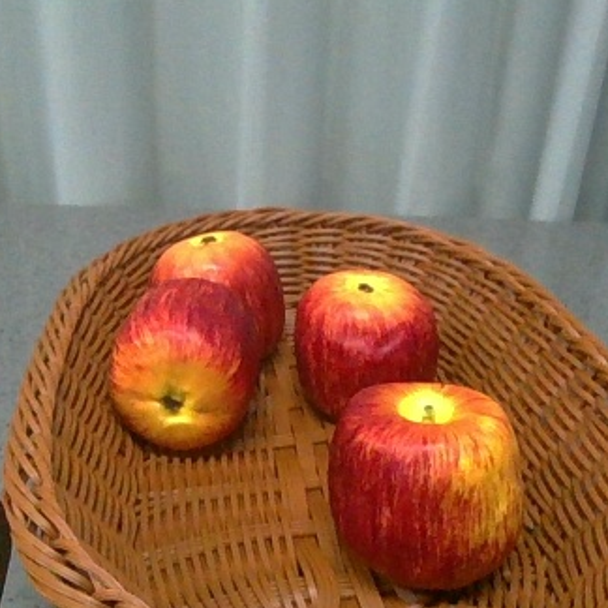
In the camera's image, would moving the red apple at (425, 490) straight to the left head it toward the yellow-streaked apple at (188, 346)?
yes
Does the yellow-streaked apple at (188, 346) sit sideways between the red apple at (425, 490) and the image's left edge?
yes
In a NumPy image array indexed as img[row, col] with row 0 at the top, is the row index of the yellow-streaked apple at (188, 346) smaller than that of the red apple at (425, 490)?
yes
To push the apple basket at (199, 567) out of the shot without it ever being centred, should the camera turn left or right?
right
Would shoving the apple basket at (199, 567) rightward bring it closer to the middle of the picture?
yes
